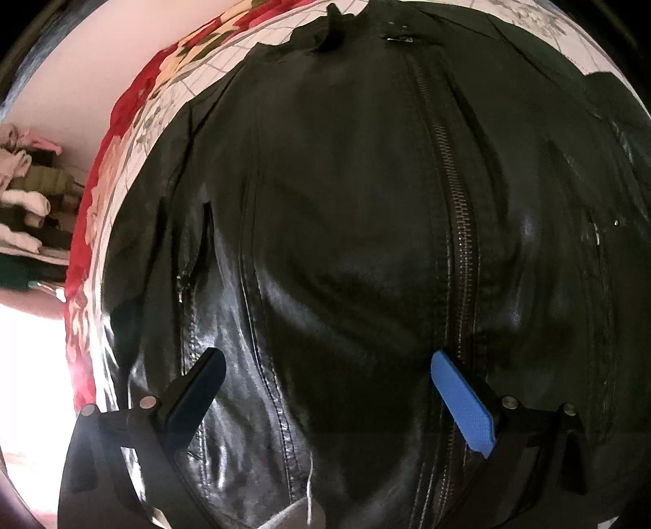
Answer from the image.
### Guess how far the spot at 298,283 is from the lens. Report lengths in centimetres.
Approx. 13.2 cm.

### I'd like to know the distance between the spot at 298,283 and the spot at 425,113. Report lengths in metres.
Approx. 0.127 m.

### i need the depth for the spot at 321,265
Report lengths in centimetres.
Approx. 13.1 cm.

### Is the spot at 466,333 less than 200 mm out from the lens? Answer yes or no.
Yes.

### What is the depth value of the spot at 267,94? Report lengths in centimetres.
Approx. 17.5 cm.

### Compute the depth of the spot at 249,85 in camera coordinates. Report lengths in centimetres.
Approx. 19.4 cm.

